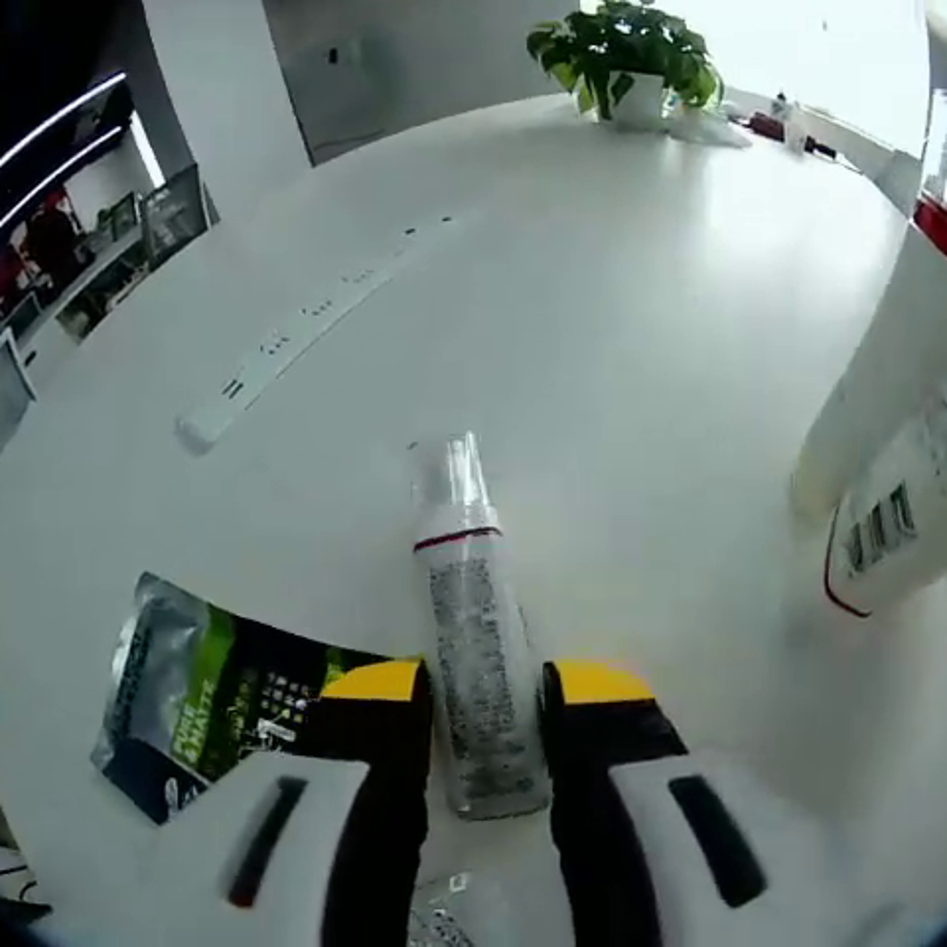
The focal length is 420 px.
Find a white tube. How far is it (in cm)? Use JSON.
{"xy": [484, 665], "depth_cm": 9.9}
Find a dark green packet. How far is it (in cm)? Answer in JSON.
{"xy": [216, 685], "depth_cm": 12.4}
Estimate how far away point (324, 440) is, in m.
0.19
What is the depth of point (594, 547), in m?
0.14
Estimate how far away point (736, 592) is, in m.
0.12
